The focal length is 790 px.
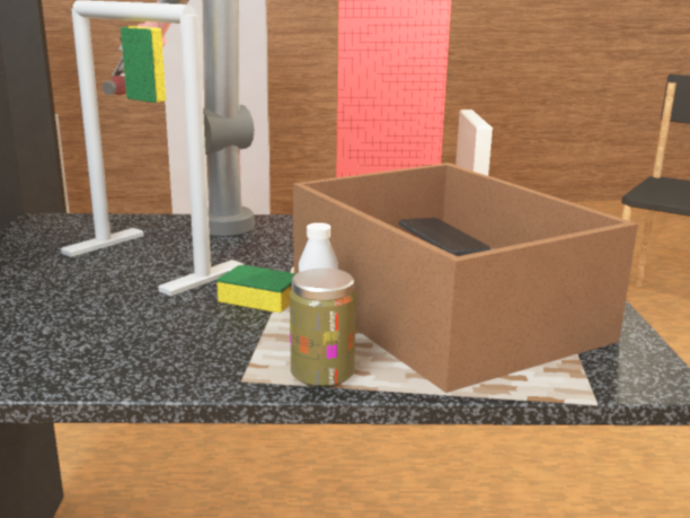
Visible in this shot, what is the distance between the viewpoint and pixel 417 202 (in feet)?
4.397

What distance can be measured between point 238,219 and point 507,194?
1.747ft

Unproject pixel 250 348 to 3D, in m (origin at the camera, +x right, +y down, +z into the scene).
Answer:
(-0.128, 0.121, 1.058)

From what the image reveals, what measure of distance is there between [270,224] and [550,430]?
1122 millimetres

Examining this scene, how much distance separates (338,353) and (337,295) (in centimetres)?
7.6

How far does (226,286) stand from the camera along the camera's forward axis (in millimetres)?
1188

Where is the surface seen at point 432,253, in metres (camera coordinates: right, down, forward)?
(0.103, -0.007, 0.931)

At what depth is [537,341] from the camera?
1.010 m

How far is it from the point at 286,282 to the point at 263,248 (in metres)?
0.277

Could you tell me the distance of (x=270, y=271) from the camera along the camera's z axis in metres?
1.224

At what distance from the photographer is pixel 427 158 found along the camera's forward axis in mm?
2531

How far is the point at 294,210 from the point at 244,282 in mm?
142

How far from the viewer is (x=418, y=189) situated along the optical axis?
1.333m

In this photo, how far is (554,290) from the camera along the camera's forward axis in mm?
996

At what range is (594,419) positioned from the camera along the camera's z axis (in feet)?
3.088

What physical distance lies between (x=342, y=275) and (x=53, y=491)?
1.220 m

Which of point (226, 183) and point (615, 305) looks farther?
point (226, 183)

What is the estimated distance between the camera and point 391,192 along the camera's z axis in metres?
1.306

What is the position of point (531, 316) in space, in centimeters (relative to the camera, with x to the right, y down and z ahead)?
(23.3, 7.2, 99.0)
